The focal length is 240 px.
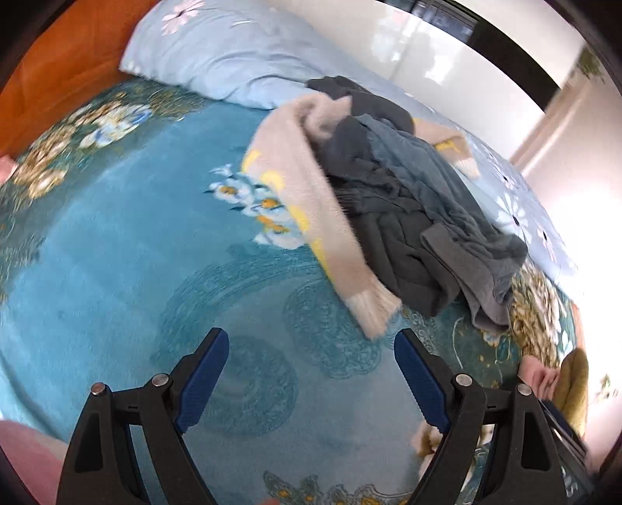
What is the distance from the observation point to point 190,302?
0.215 metres

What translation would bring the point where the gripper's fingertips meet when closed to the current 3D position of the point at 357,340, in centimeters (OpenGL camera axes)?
(5.2, -4.6, -12.2)

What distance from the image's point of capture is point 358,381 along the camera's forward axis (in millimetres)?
229

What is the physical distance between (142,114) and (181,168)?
196 mm

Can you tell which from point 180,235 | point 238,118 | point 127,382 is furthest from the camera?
point 238,118

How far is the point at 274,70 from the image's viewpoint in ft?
1.281

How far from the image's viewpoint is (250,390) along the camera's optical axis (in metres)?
0.194

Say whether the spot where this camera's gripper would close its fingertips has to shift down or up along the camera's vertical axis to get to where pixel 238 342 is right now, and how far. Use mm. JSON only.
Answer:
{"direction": "down", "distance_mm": 37}

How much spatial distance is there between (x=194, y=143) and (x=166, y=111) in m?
0.131

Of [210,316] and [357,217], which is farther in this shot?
[357,217]

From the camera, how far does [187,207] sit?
10.28 inches

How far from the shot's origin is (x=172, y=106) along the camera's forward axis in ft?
1.086

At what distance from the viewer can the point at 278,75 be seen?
393 mm

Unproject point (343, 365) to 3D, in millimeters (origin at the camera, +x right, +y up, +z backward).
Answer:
(36, -102, -235)

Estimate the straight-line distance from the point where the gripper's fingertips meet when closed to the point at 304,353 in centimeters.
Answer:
11.2

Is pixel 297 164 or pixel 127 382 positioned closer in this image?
pixel 127 382

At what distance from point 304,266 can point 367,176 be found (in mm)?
146

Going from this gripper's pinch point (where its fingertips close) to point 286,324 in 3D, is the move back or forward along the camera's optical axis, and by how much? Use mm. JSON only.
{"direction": "forward", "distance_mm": 109}

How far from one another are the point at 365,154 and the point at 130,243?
320 millimetres

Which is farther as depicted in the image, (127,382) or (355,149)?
(355,149)

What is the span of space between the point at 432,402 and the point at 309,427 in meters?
0.168

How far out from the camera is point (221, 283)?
0.784 feet

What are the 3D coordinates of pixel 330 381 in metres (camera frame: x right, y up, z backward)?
(0.021, -0.115, -0.221)

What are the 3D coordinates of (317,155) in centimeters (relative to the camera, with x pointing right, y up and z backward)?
(1.1, 14.7, -29.2)

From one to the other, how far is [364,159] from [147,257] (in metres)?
0.300

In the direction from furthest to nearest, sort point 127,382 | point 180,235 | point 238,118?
point 238,118, point 180,235, point 127,382

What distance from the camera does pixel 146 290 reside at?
200mm
